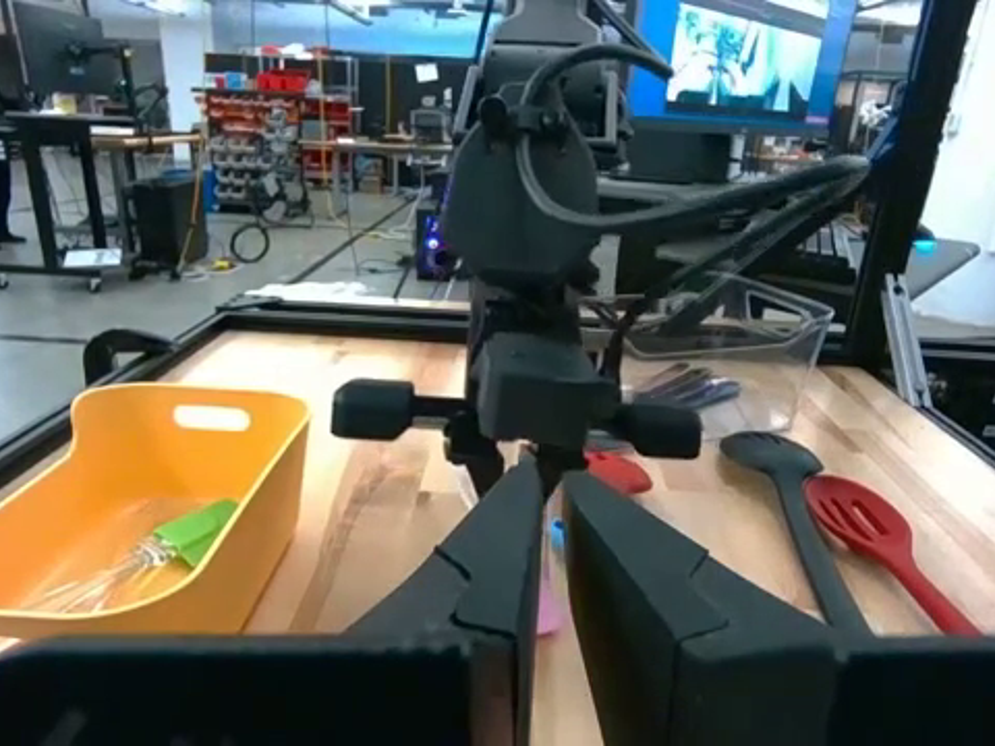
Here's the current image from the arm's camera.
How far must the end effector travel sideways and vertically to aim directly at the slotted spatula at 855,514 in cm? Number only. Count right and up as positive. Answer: 23.0, -18.1
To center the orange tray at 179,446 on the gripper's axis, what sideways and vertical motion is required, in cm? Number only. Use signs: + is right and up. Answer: -21.0, -13.1
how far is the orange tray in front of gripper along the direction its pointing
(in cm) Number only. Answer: 28.9
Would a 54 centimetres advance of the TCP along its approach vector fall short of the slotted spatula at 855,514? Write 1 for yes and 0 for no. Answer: 0
